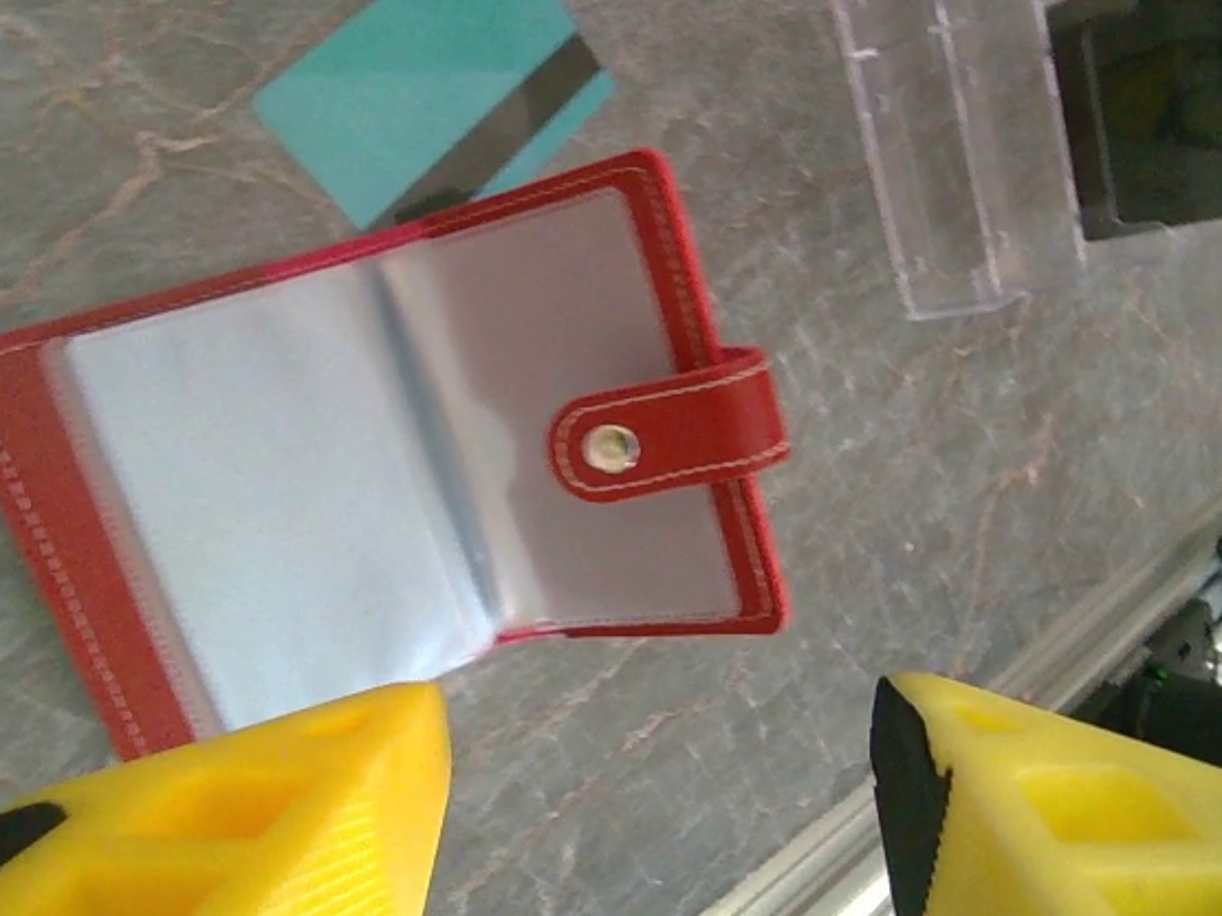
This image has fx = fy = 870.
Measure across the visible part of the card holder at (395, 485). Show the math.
Physical span: about 14.0 cm
Edge pixels: (38, 583), (770, 372)
Apparent span = sqrt((770 - 38)^2 + (583 - 372)^2) = 762 px
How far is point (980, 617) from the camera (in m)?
0.366
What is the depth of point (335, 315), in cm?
18.3
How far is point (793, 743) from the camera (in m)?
0.293
